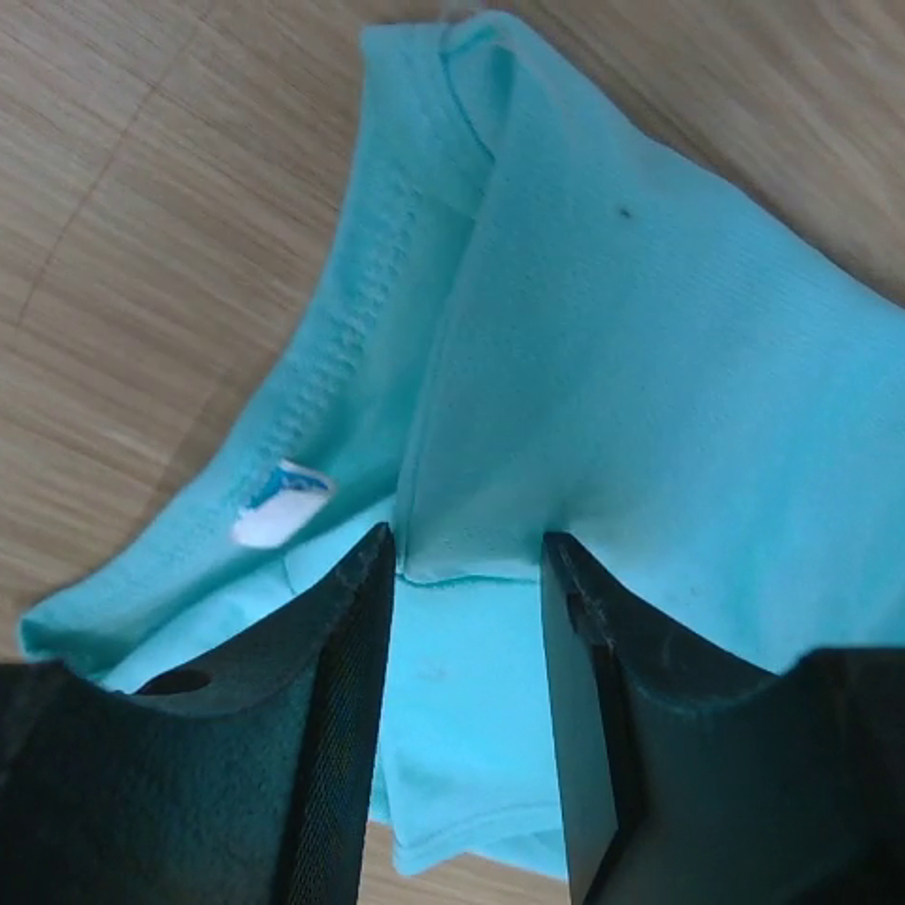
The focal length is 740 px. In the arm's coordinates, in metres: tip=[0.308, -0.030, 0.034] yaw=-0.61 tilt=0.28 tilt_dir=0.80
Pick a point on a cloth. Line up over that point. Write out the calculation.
Cloth: pixel (564, 334)
Going straight down, the gripper lands at: (469, 518)
Error right in the image ~ 0.018 m
Error up in the image ~ 0.038 m
Image right, in the arm's axes = (cos(yaw), sin(yaw)) = (cos(-0.61), sin(-0.61)) = (0.820, -0.573)
Image up, in the arm's axes = (-sin(yaw), cos(yaw)) = (0.573, 0.820)
Move = error right * image right + error up * image up = 0.018 * (0.820, -0.573) + 0.038 * (0.573, 0.820) = (0.037, 0.021) m
Goal = tip + move = (0.308, -0.030) + (0.037, 0.021) = (0.345, -0.009) m
Distance to move = sqrt(0.037**2 + 0.021**2) = 0.043 m
Lined up already (within 0.02 m)? 0.043 >= 0.02, so no
